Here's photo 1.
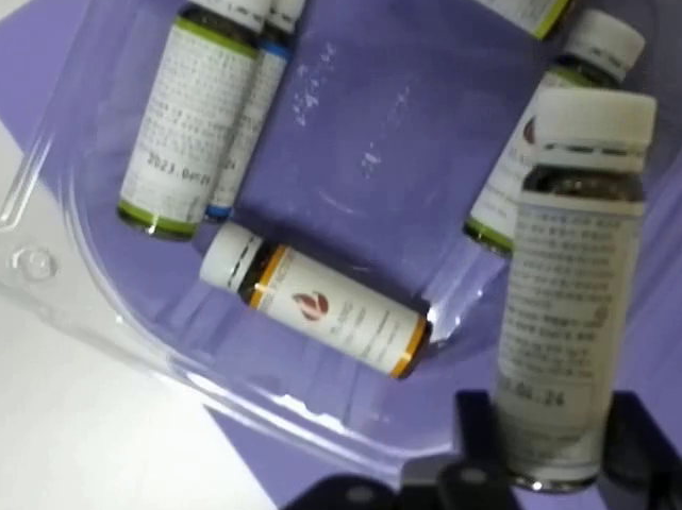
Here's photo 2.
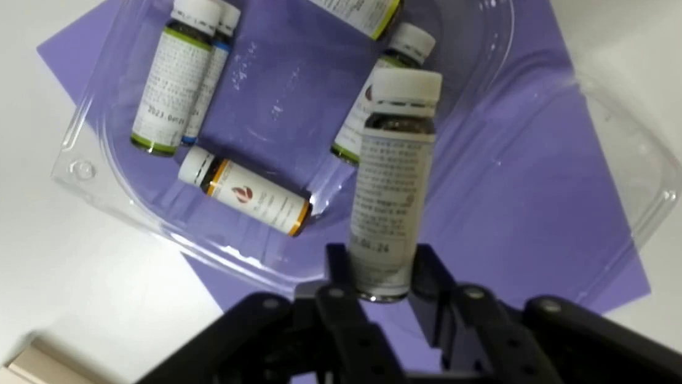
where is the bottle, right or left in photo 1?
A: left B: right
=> A
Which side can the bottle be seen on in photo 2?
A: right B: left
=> B
